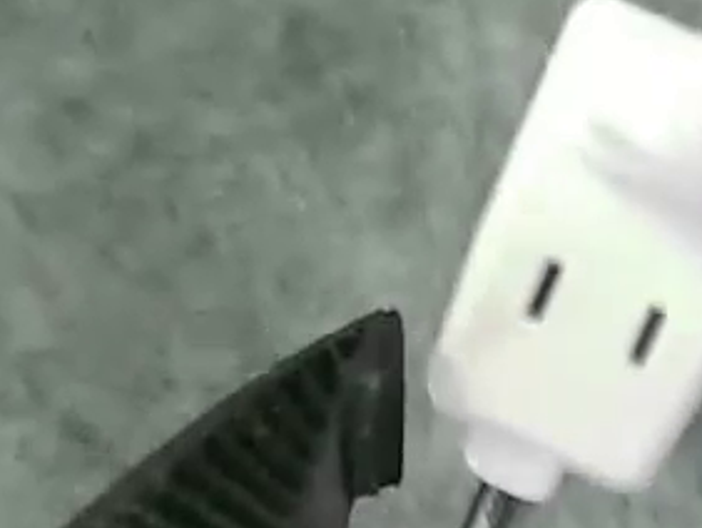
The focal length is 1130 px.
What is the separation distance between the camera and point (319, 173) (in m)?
0.154

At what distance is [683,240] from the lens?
0.399 ft

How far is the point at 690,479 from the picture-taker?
15.2 centimetres

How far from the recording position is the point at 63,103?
0.158 metres

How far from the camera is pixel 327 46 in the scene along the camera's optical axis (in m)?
0.151

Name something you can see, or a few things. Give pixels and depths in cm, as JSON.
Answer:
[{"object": "outlet socket", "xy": [628, 252], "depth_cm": 12.4}]

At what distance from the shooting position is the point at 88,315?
162 millimetres

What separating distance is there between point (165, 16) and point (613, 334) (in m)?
0.075

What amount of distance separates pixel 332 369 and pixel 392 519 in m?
0.046

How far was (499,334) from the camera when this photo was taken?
0.422ft

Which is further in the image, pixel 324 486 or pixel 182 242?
pixel 182 242

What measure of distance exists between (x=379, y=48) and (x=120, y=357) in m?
0.056

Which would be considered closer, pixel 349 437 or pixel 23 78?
pixel 349 437

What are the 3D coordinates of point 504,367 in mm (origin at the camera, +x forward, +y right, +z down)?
(129, 17, 12)

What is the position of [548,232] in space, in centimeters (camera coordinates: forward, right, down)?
(12.5, 2.2, -0.3)

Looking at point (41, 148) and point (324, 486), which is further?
point (41, 148)

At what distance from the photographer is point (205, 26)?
154mm

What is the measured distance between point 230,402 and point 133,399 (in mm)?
50
